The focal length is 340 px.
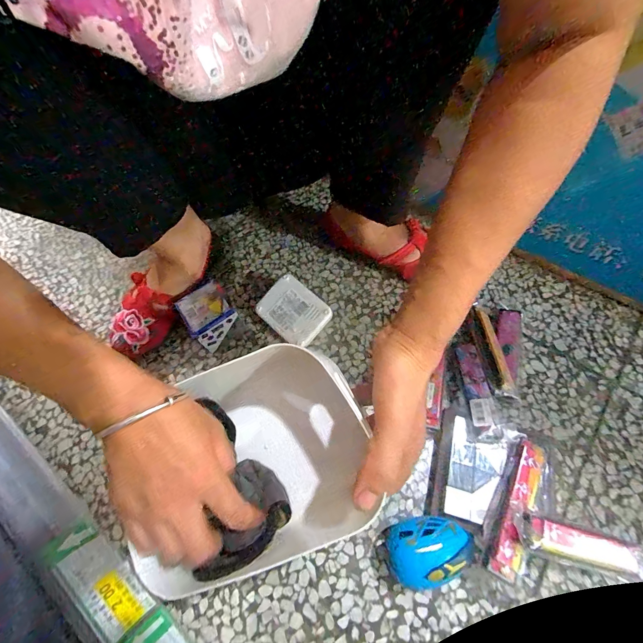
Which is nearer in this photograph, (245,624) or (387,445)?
(387,445)

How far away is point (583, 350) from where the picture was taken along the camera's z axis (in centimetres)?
44.1

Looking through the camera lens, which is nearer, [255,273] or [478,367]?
[478,367]

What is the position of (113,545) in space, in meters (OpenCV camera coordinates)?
(-0.179, 0.192, 0.288)

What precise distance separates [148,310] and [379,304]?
1.059 feet

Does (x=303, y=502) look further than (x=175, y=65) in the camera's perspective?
Yes

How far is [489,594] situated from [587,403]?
24.5cm

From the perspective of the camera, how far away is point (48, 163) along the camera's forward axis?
31.1 centimetres

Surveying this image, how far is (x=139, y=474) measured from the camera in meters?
0.230

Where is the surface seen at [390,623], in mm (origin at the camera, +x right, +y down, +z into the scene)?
(65, 285, 317)

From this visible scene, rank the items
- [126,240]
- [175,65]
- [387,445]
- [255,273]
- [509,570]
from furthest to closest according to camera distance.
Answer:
[255,273], [126,240], [509,570], [387,445], [175,65]

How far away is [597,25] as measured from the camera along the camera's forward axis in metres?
0.171

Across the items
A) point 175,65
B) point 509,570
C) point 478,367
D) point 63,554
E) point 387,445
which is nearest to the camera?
point 175,65

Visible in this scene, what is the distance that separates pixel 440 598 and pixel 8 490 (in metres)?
0.405

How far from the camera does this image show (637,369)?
423 millimetres

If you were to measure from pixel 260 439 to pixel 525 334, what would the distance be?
0.375 m

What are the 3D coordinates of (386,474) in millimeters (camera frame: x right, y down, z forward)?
(40, 94, 205)

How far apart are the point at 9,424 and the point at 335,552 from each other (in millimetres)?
357

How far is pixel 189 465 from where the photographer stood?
0.787 feet

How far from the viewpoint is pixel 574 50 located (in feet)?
0.579

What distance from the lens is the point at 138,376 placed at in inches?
9.82

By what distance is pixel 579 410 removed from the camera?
40.4cm

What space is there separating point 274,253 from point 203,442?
14.12 inches
